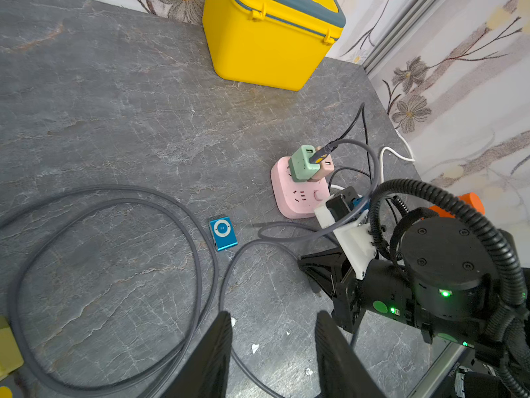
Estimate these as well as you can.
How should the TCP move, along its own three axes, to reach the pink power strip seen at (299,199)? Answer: right by 47 mm; down by 79 mm; forward by 257 mm
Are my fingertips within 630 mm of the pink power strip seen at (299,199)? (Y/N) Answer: Y
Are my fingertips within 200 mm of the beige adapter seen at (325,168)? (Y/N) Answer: N
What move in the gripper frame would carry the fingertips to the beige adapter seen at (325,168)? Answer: right by 87 mm; down by 33 mm; forward by 268 mm
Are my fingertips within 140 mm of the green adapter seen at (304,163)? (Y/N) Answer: N
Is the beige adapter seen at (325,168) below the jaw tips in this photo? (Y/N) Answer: N
